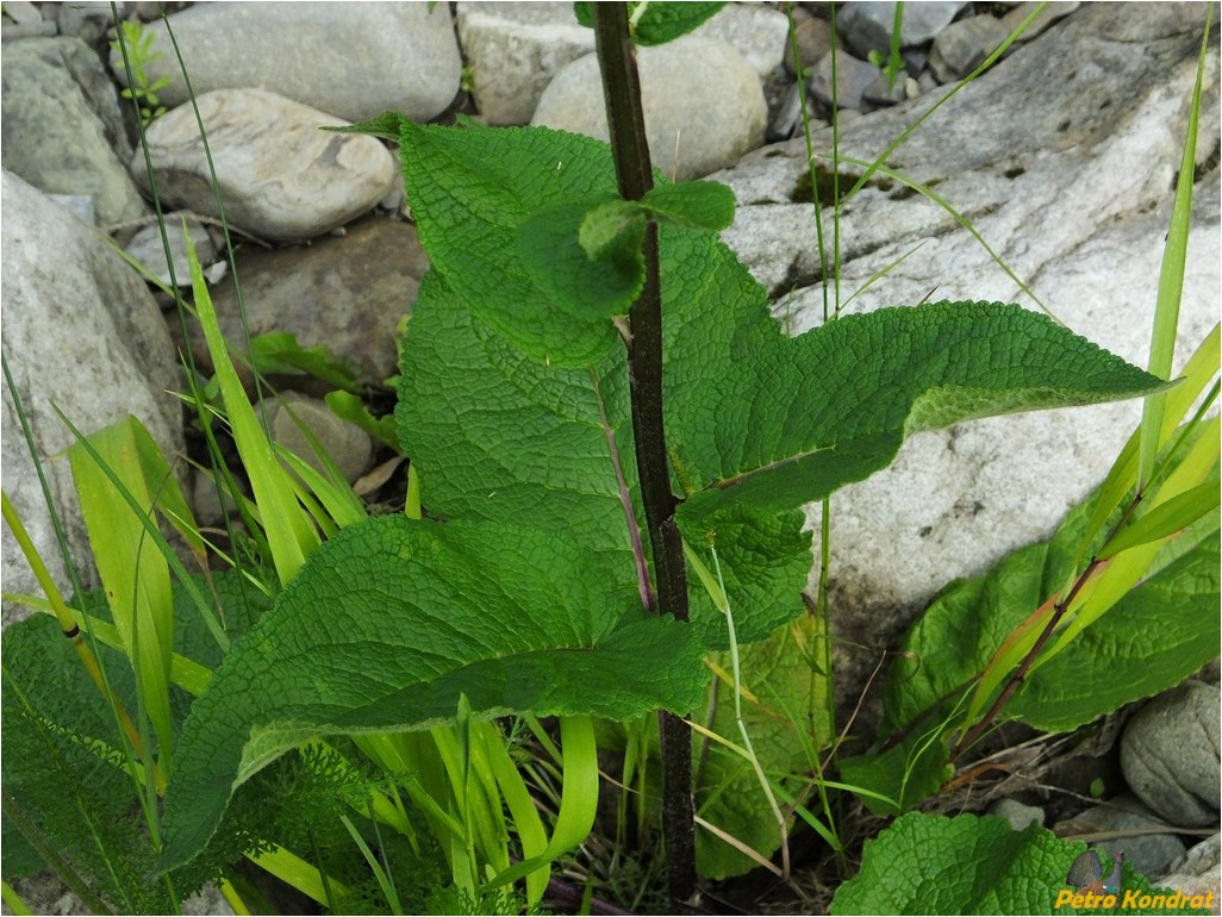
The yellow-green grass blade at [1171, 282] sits 517 millimetres from the camera.
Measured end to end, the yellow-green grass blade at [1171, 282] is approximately 149 millimetres.
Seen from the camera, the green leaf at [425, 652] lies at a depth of 454 millimetres.
